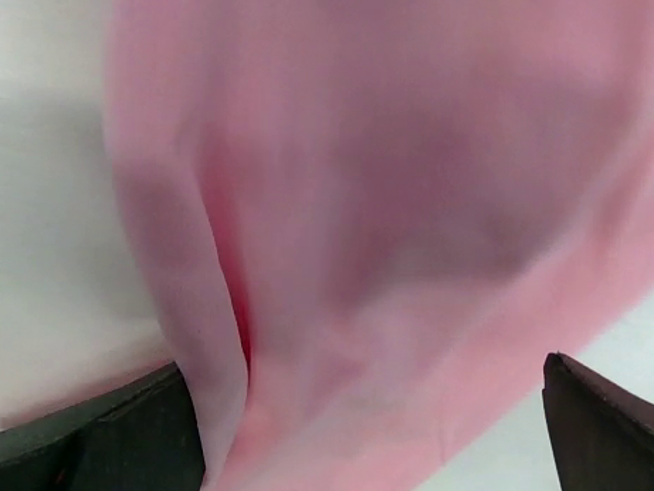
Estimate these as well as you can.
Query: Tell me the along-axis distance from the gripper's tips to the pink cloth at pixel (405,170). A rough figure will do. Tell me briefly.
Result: Looks like 3 cm.
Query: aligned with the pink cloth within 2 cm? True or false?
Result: False.
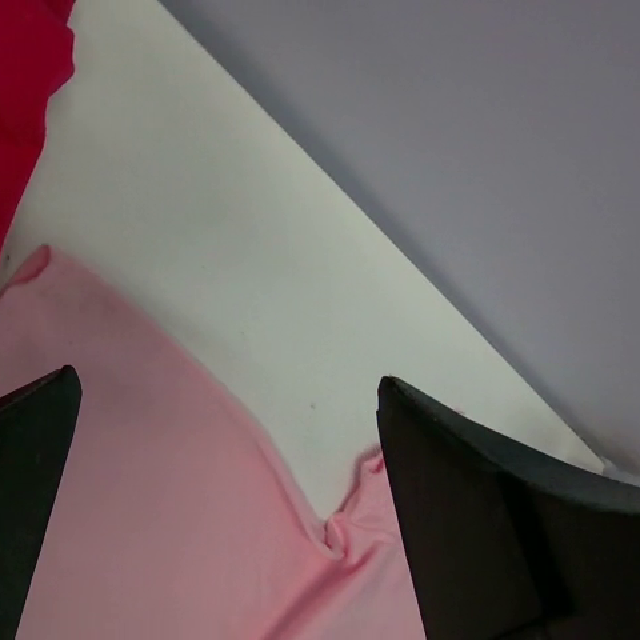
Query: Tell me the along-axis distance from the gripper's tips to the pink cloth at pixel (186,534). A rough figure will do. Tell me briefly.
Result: Looks like 3 cm.
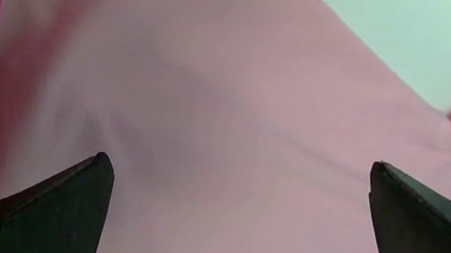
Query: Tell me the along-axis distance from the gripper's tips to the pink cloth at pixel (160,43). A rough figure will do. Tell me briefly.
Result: Looks like 9 cm.
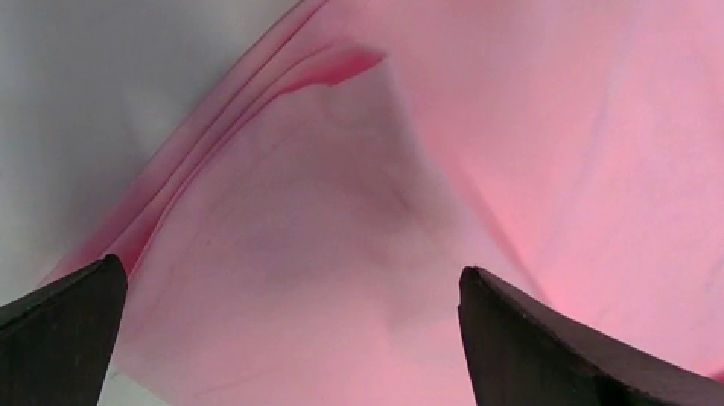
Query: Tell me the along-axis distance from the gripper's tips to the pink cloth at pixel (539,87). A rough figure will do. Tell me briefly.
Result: Looks like 8 cm.
